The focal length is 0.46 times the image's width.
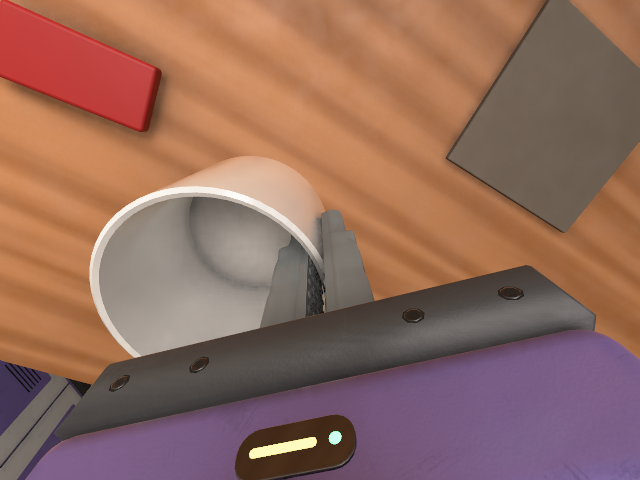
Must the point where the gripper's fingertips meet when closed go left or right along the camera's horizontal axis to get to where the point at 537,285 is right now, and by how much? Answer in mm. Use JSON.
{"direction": "right", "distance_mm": 45}

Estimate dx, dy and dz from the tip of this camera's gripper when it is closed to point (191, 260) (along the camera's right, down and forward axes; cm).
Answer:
(-9.4, 2.0, 3.7)

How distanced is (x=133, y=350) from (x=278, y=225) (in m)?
0.116

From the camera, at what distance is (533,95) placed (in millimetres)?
327

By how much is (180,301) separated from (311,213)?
10.5 centimetres

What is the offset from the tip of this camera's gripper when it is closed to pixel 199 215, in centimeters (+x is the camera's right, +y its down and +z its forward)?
(-8.8, -1.3, 3.7)

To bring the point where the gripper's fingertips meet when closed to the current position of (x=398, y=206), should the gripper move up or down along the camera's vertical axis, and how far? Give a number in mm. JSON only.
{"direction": "up", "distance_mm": 35}

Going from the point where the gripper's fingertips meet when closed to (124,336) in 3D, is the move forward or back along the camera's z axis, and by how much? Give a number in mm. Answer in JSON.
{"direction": "back", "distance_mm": 36}

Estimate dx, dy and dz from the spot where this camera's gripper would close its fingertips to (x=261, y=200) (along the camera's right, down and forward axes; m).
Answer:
(-0.024, -0.011, -0.063)

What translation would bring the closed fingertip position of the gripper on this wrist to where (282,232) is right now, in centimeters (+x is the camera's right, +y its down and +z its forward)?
(-2.8, -0.1, 4.2)

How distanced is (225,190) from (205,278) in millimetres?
127

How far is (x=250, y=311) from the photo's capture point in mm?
217

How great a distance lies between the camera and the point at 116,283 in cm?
14.9

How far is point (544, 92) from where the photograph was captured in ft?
1.074

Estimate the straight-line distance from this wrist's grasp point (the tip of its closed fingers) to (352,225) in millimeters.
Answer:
182

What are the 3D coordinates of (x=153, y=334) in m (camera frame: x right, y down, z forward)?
(-0.090, 0.051, 0.165)

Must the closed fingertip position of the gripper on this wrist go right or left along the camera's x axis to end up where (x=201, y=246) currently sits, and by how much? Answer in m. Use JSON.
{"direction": "left", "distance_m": 0.090}

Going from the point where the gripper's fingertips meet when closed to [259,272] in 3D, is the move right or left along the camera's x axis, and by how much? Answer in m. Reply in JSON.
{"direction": "left", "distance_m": 0.048}

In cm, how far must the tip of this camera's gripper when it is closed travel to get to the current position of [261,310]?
7.6

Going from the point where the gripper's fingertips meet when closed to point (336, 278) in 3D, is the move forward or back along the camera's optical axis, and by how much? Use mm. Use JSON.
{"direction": "back", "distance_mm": 77}
